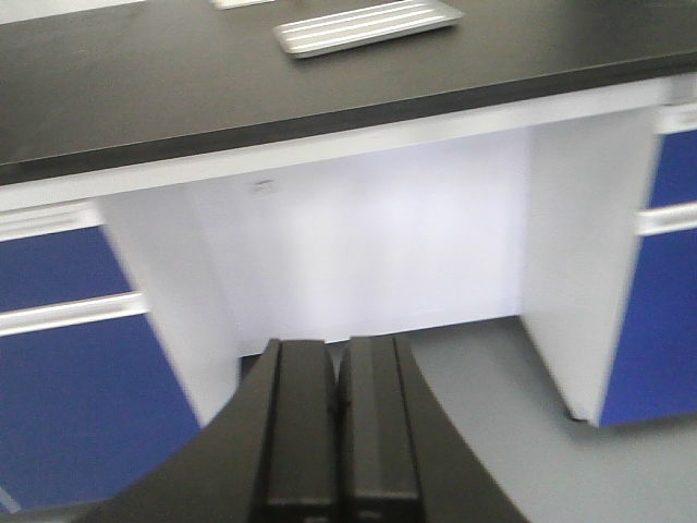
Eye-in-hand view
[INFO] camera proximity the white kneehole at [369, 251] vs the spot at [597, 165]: the spot at [597, 165]
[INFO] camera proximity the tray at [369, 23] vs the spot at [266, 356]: the spot at [266, 356]
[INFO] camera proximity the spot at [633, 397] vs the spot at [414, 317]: the spot at [633, 397]
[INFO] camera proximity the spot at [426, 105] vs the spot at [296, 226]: the spot at [426, 105]
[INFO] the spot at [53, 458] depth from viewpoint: 0.891 m
